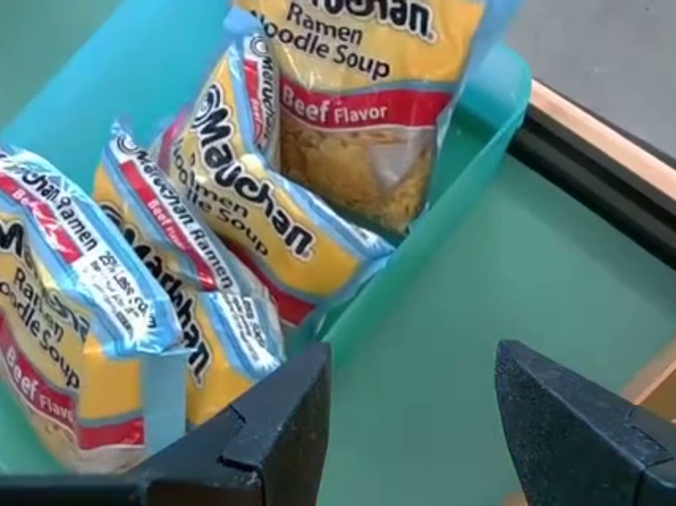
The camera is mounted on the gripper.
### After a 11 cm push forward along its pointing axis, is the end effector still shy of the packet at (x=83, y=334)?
No.

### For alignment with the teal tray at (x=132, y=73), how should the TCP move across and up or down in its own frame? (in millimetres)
You'd move 131 mm left and 64 mm up.

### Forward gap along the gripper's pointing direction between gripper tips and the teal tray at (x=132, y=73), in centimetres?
Approximately 18.0 cm.

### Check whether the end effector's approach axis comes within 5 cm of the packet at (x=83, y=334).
No.

